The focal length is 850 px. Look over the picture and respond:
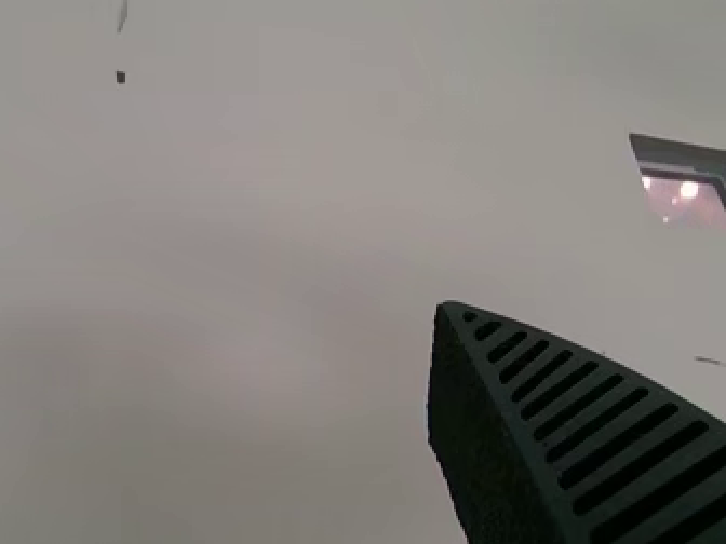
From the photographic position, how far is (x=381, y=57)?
0.388 m

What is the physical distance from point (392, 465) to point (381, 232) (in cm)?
9.5

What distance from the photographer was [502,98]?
0.402 m

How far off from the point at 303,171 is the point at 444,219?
0.060m

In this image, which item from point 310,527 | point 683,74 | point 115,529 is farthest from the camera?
point 683,74

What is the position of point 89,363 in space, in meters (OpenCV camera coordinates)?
(-0.086, 0.029, 0.258)

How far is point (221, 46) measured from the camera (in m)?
0.356

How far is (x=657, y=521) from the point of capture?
0.289 feet

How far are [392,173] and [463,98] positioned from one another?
0.065 meters

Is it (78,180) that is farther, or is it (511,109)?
(511,109)

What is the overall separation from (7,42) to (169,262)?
114mm

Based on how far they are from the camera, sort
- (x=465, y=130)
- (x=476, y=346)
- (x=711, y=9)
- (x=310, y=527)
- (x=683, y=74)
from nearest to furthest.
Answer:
(x=476, y=346) < (x=310, y=527) < (x=465, y=130) < (x=683, y=74) < (x=711, y=9)

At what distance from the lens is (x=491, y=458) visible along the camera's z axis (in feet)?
0.364

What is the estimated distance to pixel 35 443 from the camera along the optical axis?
23.8 cm

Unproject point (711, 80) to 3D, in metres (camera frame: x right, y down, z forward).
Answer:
(0.181, -0.099, 0.471)

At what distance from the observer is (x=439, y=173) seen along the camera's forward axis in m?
0.361

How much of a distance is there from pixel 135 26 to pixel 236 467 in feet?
0.632

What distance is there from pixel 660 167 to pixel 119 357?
0.900 ft

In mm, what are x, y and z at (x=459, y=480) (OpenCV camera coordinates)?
(14, 31, 126)

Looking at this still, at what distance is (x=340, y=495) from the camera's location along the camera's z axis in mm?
265

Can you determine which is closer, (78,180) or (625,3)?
(78,180)

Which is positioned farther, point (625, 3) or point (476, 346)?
point (625, 3)

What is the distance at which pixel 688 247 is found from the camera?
0.391m
